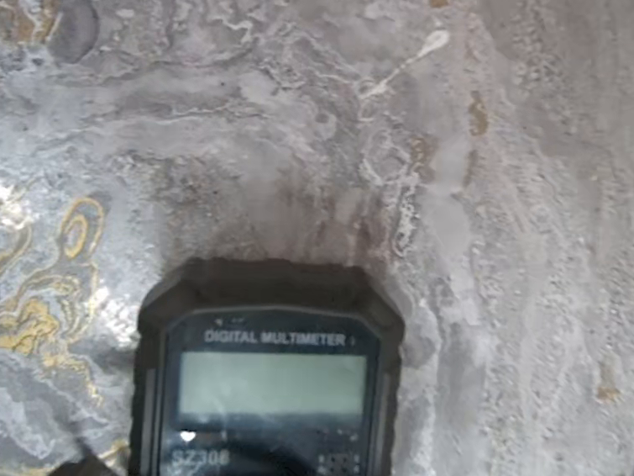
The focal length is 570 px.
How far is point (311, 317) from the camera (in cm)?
13.7
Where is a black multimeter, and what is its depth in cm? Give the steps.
Pixel: (267, 351)
Endpoints: (135, 384), (396, 403)
Span in the image = √((396 - 135)² + (403 - 384)²) = 262 px
Physical span ≈ 6.3 cm
Distance = focal length · physical span / span in the image = 570 · 6.3 / 262 = 13.7 cm
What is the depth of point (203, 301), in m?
0.13
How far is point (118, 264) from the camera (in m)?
0.15
